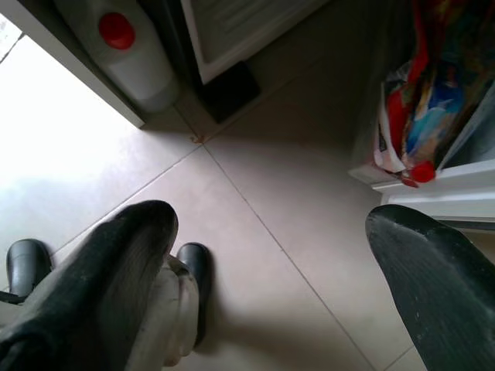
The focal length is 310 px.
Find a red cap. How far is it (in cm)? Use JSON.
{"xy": [127, 46], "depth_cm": 44.2}
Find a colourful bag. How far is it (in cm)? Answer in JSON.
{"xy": [442, 86], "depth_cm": 36.1}
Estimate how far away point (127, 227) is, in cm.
7.5
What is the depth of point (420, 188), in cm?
44.0
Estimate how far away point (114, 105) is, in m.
0.524
